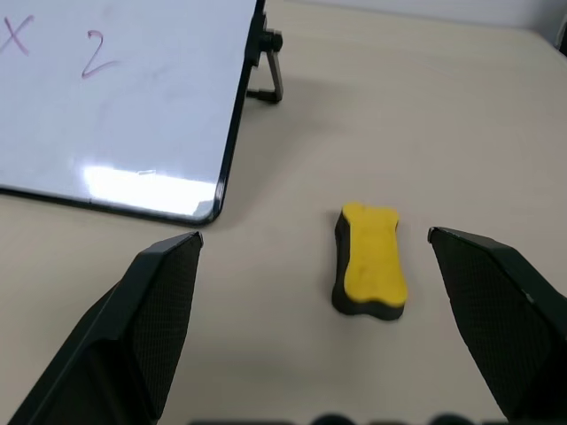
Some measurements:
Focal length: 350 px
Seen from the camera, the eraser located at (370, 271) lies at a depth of 18.8 cm.
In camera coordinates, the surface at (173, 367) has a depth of 8.0 cm.
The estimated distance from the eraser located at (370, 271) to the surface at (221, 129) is 12.1 cm.
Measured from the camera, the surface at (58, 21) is 22.7 cm away.
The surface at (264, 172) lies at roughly 25.3 cm from the camera.
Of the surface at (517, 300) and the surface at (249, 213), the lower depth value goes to the surface at (517, 300).
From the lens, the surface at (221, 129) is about 21.5 cm away.
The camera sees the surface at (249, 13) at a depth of 22.6 cm.
